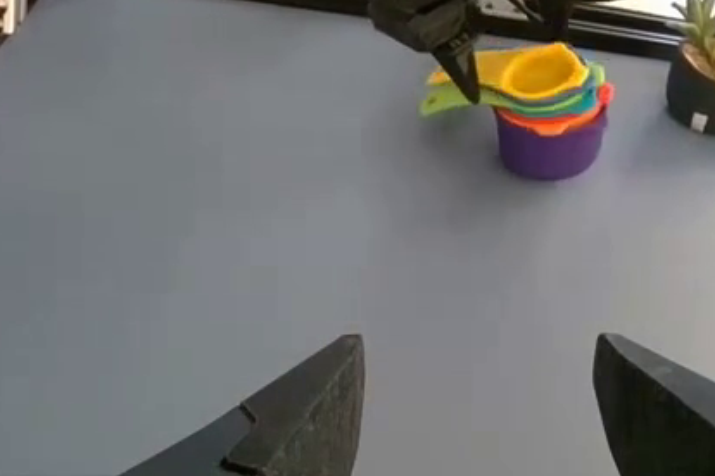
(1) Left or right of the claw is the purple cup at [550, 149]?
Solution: Right.
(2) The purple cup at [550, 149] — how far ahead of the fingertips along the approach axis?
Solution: Approx. 12.2in.
